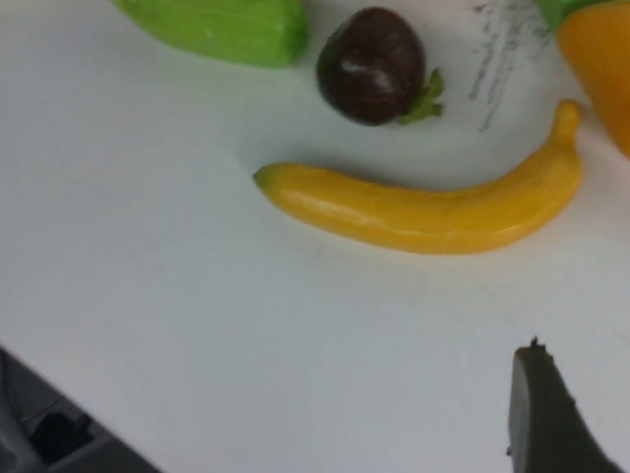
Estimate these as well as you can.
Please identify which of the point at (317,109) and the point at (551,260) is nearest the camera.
The point at (551,260)
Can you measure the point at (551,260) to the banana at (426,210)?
Around 7.8cm
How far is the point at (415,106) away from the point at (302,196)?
Around 8.1cm
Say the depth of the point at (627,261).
Around 30.7cm
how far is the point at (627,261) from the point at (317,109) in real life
Around 20.3cm
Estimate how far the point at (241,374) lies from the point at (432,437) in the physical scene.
Around 11.1cm
